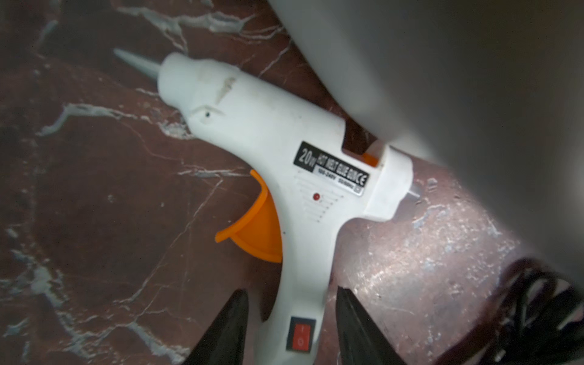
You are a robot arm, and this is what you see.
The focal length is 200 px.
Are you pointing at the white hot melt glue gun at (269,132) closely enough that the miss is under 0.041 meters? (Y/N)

N

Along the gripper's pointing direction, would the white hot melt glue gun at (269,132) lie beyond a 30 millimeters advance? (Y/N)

N

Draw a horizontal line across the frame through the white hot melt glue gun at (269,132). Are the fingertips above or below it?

below

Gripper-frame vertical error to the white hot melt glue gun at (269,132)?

up: 0.069 meters

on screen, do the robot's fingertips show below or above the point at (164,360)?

above

